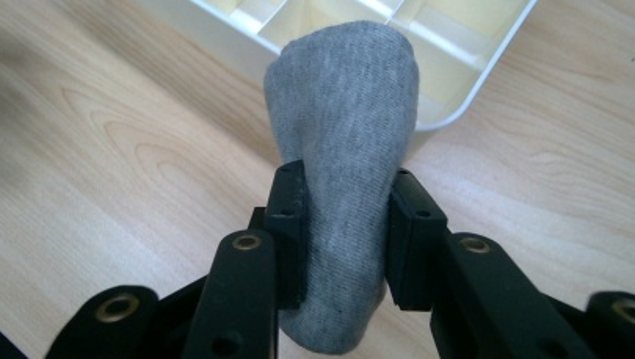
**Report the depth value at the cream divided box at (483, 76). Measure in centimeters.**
I'd say 15.0 centimeters.

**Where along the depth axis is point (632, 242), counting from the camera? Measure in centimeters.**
Roughly 20.8 centimeters.

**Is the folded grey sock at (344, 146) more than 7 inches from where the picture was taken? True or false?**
False.

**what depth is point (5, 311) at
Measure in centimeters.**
Its depth is about 21.0 centimeters.

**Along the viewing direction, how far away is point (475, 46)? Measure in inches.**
Its depth is about 9.5 inches.

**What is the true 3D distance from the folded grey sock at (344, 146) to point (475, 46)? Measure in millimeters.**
Just about 212 millimeters.

